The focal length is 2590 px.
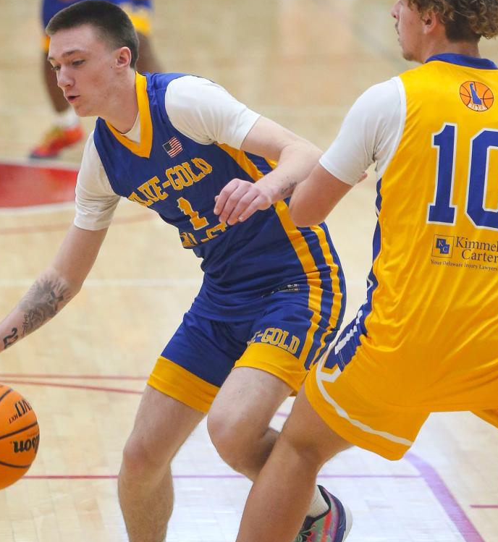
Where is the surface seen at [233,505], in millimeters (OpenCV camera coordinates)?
(-55, 822, 9077)

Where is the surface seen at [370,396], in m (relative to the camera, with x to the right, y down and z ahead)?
(0.30, 0.31, 6.29)

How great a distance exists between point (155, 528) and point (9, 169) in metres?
10.3

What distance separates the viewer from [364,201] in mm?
16485

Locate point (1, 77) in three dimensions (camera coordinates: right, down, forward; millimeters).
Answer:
(-2216, -1727, 23158)

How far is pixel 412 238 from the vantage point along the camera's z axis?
6.10 m

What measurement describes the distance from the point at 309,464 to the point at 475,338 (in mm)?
624

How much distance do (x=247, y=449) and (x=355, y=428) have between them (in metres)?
0.67

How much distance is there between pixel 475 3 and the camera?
20.1ft

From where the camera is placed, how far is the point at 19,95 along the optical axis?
22.0m

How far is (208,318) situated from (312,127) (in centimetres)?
1201

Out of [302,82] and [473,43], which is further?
[302,82]

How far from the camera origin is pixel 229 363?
7.59 m

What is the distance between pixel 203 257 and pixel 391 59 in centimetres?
1720

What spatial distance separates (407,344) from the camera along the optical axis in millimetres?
6148

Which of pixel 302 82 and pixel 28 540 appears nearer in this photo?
pixel 28 540

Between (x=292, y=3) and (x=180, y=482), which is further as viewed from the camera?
(x=292, y=3)

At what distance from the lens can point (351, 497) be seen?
9249 mm

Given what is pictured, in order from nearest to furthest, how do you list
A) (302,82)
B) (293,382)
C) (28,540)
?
(293,382) < (28,540) < (302,82)

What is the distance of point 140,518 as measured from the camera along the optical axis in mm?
7647

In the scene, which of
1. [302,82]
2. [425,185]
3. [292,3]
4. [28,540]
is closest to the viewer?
[425,185]

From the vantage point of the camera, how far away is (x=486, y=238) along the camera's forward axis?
6.08 metres

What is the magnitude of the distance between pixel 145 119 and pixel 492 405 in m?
1.54
